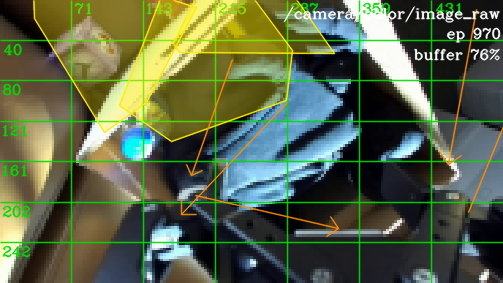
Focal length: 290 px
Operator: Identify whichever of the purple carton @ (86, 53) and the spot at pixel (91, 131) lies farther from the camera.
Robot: the purple carton @ (86, 53)
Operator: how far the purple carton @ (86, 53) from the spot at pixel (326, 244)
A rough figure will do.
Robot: 42 centimetres
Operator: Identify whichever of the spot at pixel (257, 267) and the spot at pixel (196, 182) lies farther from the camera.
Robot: the spot at pixel (196, 182)
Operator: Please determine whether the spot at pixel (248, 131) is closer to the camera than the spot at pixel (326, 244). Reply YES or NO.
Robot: NO
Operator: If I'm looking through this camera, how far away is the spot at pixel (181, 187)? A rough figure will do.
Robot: 35 centimetres
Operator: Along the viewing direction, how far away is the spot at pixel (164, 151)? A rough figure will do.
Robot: 37 centimetres
